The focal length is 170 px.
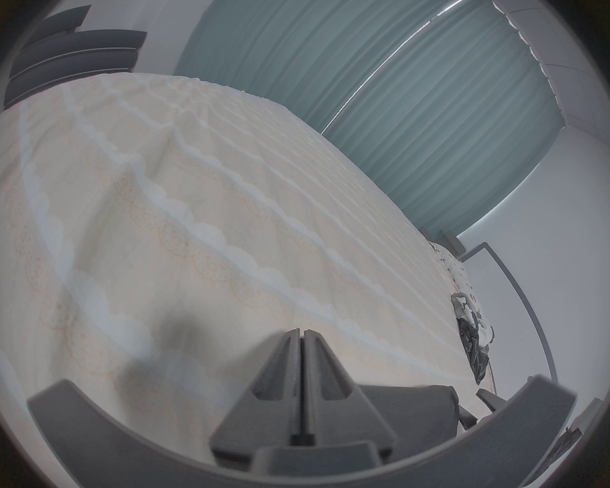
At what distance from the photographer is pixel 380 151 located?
1.23 metres

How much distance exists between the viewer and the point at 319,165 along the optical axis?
0.40 metres

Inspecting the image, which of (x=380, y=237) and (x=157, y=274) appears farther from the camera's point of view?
(x=380, y=237)

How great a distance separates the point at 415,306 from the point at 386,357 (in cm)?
17.1

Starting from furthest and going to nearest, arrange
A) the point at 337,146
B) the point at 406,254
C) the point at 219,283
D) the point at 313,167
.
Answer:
1. the point at 337,146
2. the point at 406,254
3. the point at 313,167
4. the point at 219,283

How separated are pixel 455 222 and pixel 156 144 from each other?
216.7cm

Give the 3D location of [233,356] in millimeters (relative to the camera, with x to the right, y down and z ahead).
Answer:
(-37, 59, 75)

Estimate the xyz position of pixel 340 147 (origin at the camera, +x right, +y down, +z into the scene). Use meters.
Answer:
(0.294, -0.796, 1.280)

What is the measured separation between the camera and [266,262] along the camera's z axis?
12.7 cm

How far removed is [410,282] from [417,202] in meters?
1.45

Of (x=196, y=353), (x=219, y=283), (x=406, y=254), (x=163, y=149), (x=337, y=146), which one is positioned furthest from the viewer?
(x=337, y=146)

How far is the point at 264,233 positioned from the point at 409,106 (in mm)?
1565

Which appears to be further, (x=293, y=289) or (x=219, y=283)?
(x=293, y=289)

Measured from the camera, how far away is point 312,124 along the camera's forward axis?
1205mm

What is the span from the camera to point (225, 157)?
0.569ft

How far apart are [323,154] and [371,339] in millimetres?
561

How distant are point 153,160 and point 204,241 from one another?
0.299 feet

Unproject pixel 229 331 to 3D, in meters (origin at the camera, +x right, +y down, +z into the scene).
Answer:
(-0.041, 0.048, 0.082)

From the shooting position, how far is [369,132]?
115.9cm

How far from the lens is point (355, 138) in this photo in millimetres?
1213

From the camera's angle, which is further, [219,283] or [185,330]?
[219,283]

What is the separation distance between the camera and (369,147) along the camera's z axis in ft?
4.04

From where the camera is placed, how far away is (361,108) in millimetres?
1059
